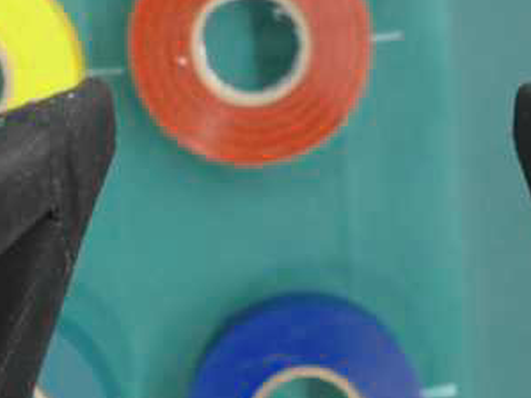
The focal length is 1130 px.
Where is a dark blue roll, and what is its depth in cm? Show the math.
Position in the image: (290, 336)
Endpoints: (198, 372), (412, 372)
Size in the image = 412 - 198 = 214 px
Real size ≈ 6.8 cm
Distance = focal length · real size / size in the image = 1130 · 6.8 / 214 = 35.9 cm
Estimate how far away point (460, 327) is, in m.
0.379
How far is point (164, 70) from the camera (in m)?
0.351
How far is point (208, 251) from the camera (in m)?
0.372
